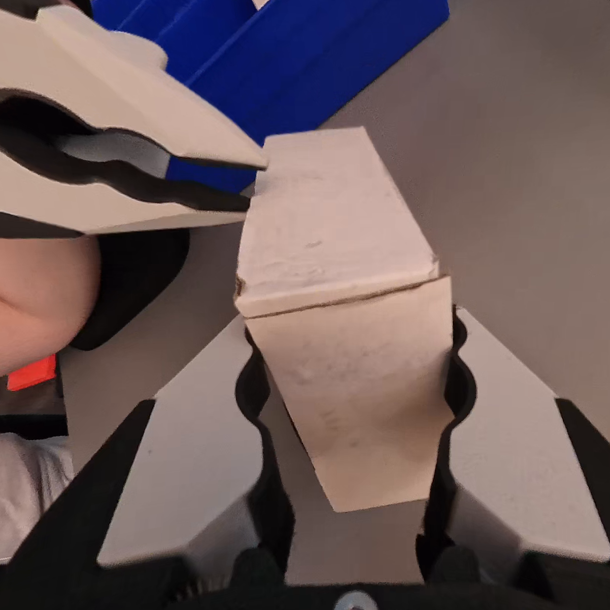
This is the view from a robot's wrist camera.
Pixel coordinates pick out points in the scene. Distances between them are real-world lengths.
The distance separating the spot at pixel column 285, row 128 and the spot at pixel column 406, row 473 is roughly 305 millimetres.
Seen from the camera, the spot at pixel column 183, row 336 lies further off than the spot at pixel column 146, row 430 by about 294 millimetres.
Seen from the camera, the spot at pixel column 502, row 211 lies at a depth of 249 millimetres.
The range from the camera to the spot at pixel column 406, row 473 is 136 millimetres.
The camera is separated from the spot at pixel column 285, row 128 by 354 millimetres.
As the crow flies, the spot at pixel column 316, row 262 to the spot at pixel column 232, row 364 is 34 millimetres.
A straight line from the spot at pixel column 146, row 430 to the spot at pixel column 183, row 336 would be 303 millimetres long.
